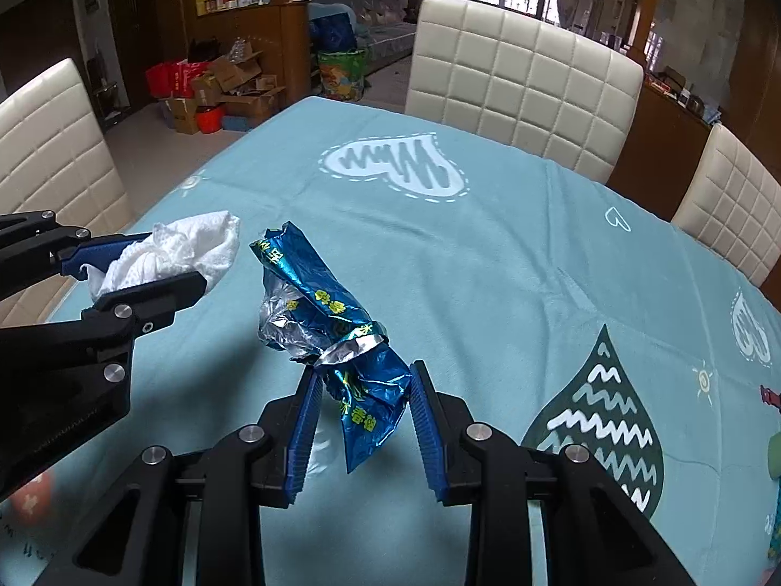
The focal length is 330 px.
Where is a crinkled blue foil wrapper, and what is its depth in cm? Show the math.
Position in the image: (309, 316)
Edges: (260, 239), (389, 435)
Size in pixels = sqrt((389 - 260)**2 + (435 - 239)**2) = 235 px
Physical size ~ 8.2 cm
Distance from the camera = focal length * physical size / size in pixels = 330 * 8.2 / 235 = 11.5 cm
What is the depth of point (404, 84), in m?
2.654
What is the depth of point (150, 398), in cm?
18.1
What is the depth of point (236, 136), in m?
1.942
